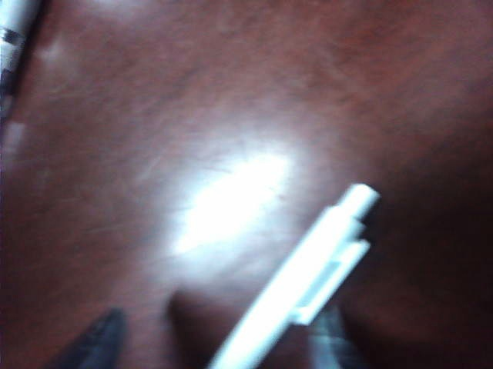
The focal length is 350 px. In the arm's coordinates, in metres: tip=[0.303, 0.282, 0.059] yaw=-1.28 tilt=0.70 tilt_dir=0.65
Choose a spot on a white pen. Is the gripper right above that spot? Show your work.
White pen: pixel (18, 13)
Going straight down, the gripper lands at: (230, 310)
Gap right in the image ≈ -0.083 m
Gap up in the image ≈ 0.102 m
Image right, in the arm's axes = (cos(yaw), sin(yaw)) = (cos(-1.28), sin(-1.28)) = (0.287, -0.958)
Image up, in the arm's axes = (-sin(yaw), cos(yaw)) = (0.958, 0.287)
Move = gap right × image right + gap up × image up = -0.083 × (0.287, -0.958) + 0.102 × (0.958, 0.287) = (0.074, 0.109) m
Target = tip + move = (0.303, 0.282) + (0.074, 0.109) = (0.377, 0.391) m
Distance to move = √(0.074² + 0.109²) = 0.132 m
Lined up (within 0.02 m)? 0.132 ≥ 0.02, so no
